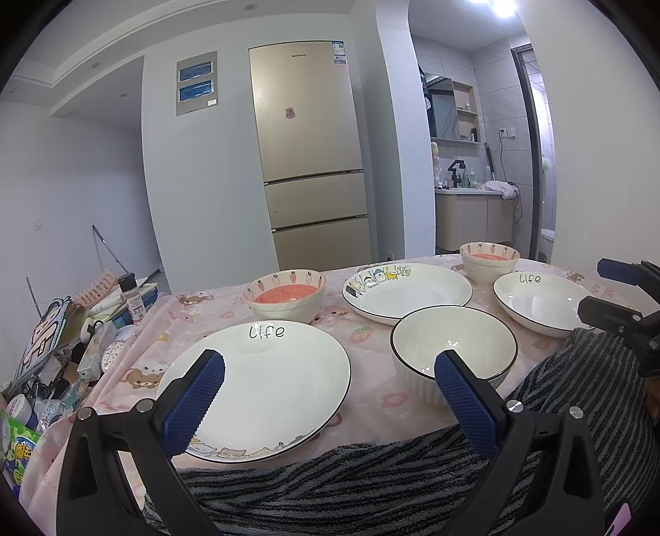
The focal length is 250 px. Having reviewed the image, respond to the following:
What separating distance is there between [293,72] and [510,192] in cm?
172.5

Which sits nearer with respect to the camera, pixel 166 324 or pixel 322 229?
pixel 166 324

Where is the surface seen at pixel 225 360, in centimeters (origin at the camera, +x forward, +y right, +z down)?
(28.5, -13.0, 10.2)

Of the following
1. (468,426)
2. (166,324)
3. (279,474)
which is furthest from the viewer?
(166,324)

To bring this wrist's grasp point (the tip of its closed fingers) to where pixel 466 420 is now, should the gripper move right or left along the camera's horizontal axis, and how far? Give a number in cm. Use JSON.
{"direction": "right", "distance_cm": 5.0}

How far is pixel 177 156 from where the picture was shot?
1429mm

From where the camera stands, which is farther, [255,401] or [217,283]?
[217,283]

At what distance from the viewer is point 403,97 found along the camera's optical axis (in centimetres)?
119.6

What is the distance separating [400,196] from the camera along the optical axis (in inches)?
56.89

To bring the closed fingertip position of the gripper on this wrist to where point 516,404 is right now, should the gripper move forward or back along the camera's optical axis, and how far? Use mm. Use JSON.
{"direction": "back", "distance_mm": 72}

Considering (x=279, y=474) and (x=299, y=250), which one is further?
(x=299, y=250)

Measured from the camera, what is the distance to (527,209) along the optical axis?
5.186 feet

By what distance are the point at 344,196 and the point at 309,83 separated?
0.663 m

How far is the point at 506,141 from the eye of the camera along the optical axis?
1.573 meters

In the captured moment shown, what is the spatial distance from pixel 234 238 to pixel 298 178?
795mm

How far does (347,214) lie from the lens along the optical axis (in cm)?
132.2

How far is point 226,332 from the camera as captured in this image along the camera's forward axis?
0.307m

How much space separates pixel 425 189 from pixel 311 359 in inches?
57.22

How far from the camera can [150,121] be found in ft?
4.119

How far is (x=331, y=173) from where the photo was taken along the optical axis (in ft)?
4.039

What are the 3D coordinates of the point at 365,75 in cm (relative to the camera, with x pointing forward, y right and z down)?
(139.1, 26.0, -146.8)

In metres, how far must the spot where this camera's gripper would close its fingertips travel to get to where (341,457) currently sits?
0.079

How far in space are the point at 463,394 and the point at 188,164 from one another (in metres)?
1.946

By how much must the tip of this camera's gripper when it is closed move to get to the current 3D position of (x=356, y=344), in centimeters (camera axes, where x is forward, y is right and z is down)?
(17.8, 3.3, 4.9)

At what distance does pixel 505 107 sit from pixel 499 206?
3.201 ft

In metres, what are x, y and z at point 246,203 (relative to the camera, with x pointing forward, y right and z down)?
(1.681, -0.592, -0.527)

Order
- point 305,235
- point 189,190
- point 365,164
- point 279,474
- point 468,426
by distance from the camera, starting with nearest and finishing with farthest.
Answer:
1. point 468,426
2. point 279,474
3. point 305,235
4. point 189,190
5. point 365,164
